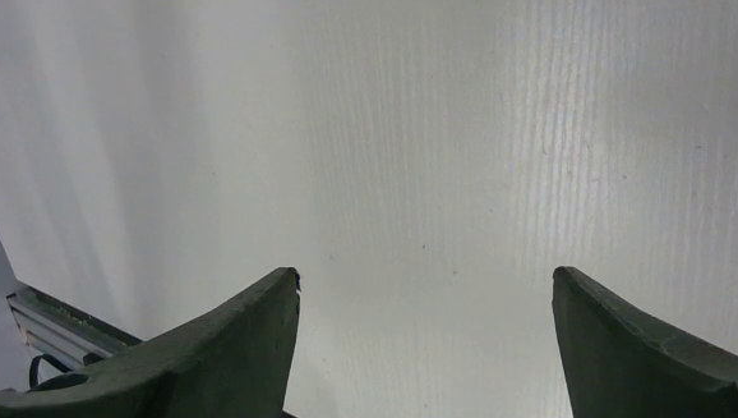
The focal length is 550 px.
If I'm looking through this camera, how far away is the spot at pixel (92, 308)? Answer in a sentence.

The z-distance from the camera to the spot at pixel (92, 308) is 60.4 centimetres.

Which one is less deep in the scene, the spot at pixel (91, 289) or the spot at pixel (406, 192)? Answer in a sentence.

Of the spot at pixel (91, 289) and the spot at pixel (406, 192), the one in front from the camera's view is the spot at pixel (406, 192).

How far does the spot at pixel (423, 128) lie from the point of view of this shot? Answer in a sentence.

The distance between the camera and the spot at pixel (423, 128) comes out to 25.4 centimetres.

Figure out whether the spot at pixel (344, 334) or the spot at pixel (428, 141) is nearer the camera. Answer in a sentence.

Weighing the spot at pixel (428, 141) against the spot at pixel (344, 334) for camera distance, the nearer is the spot at pixel (428, 141).

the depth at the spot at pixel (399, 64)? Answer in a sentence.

Seen from the camera, the spot at pixel (399, 64) lies at a depth of 25.0 centimetres.

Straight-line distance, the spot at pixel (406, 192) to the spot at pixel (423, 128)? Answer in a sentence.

The Euclidean distance from the spot at pixel (406, 192) to the spot at pixel (423, 128) measures 3.6 centimetres.

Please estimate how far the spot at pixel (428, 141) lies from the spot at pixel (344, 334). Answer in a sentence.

Between the spot at pixel (428, 141) and the spot at pixel (344, 334), the distance is 14.9 centimetres.

